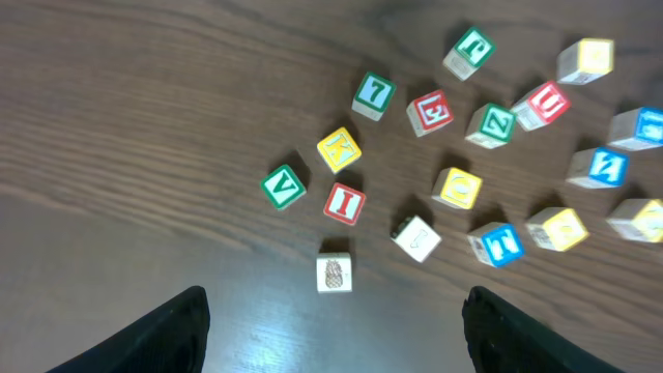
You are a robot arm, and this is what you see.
> Does the cube @ (585, 58) sit sideways between the block @ (415, 236) and the image's right edge?
1) yes
2) no
1
> Sliding the cube @ (585, 58) straight sideways in the image until it meets the block @ (415, 236), which direction would it travel: left or right?
1) right
2) left
2
